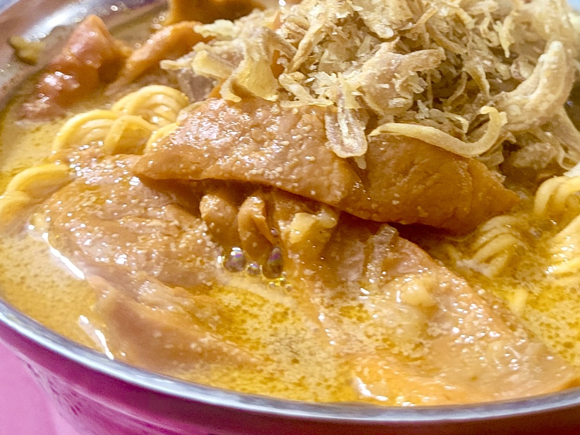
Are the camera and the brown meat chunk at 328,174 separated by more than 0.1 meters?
Yes.
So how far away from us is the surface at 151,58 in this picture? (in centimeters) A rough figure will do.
Roughly 29 centimeters.
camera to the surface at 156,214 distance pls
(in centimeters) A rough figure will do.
I'd say 25 centimeters.
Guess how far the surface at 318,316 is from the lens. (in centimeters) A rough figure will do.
I'd say 23 centimeters.
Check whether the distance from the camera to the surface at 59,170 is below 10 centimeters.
No.
